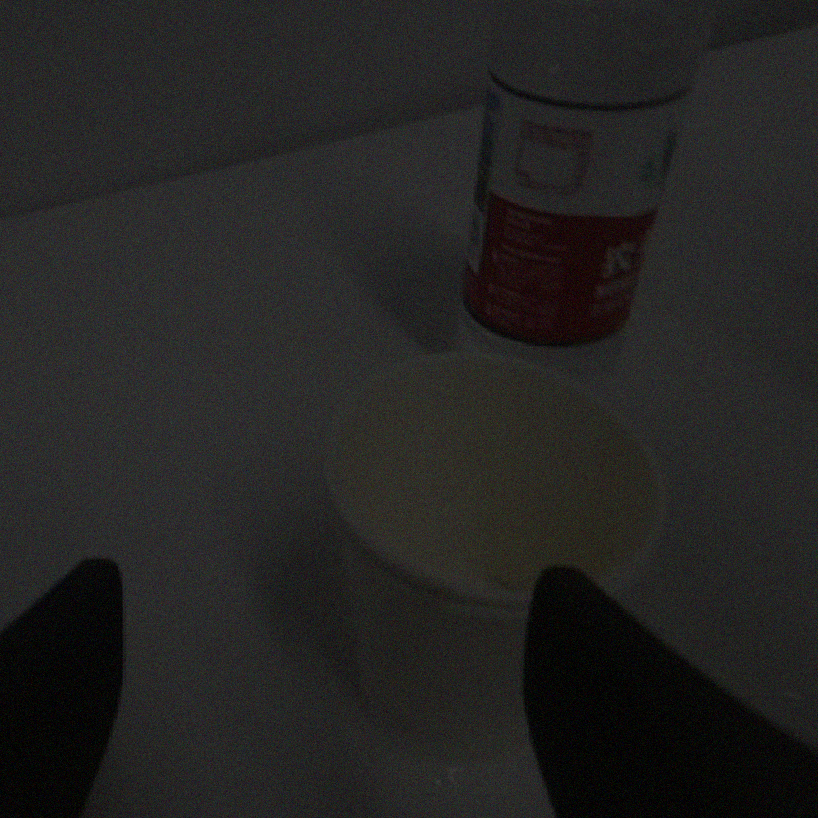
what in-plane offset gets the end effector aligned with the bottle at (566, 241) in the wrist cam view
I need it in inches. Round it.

Right 3 inches, then up 1 inch.

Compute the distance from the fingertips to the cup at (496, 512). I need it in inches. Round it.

5 inches.

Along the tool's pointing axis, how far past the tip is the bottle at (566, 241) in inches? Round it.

7 inches.

